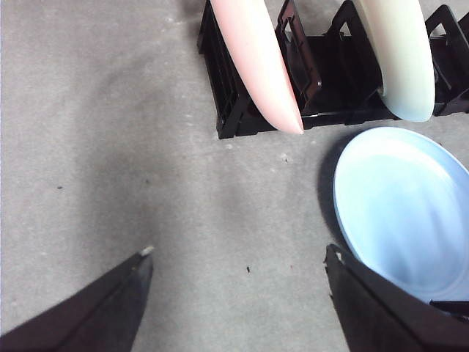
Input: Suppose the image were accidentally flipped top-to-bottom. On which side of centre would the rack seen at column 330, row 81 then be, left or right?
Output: right
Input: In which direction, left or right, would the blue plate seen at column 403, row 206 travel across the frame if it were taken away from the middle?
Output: right
